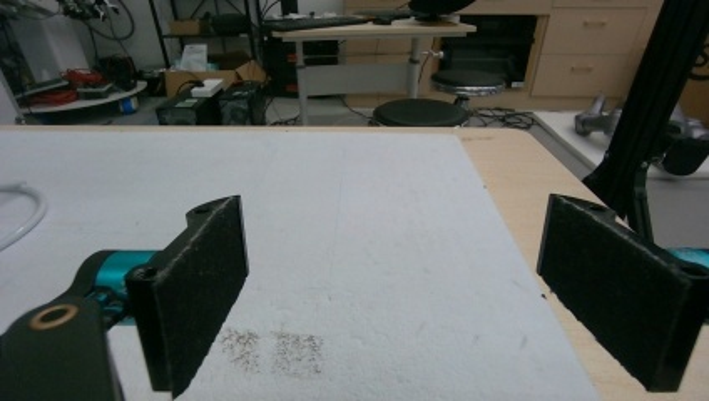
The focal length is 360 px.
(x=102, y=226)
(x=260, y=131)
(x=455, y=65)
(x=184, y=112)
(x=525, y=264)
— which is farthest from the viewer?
(x=455, y=65)

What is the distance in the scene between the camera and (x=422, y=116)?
1.172 metres

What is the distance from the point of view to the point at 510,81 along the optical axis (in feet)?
8.269

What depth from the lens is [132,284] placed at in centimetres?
6.1

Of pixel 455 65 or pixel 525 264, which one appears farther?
pixel 455 65

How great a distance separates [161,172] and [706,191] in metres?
2.299

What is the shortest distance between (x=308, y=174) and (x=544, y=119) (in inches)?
97.10

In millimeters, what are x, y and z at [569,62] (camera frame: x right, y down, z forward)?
(1465, -937, 2461)

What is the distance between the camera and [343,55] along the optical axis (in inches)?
97.95

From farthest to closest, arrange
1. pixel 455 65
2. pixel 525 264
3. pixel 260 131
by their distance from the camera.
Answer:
pixel 455 65 > pixel 260 131 > pixel 525 264

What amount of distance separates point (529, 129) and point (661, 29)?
148.3 centimetres

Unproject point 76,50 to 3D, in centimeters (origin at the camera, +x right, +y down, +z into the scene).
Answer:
(-200.8, -107.5, 259.8)

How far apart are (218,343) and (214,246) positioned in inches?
4.56

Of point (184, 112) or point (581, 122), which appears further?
point (581, 122)

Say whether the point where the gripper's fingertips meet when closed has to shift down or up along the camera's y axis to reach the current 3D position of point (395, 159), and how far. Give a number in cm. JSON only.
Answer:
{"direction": "up", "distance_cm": 4.7}

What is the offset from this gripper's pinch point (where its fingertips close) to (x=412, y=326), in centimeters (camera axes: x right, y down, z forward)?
(2.1, 5.8, 7.4)

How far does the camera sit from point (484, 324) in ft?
0.612

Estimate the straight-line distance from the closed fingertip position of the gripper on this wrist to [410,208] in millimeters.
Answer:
175

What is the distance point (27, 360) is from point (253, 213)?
233mm

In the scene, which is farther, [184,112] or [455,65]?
[455,65]

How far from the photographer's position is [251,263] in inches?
9.01

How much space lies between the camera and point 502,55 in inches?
96.31

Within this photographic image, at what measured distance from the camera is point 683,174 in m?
1.737

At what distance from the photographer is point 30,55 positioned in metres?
2.445

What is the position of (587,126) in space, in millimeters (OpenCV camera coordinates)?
(1335, -423, 2066)

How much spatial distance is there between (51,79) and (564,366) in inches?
131.30

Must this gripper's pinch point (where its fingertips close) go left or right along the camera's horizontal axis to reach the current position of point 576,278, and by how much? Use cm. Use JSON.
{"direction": "right", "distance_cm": 4.5}
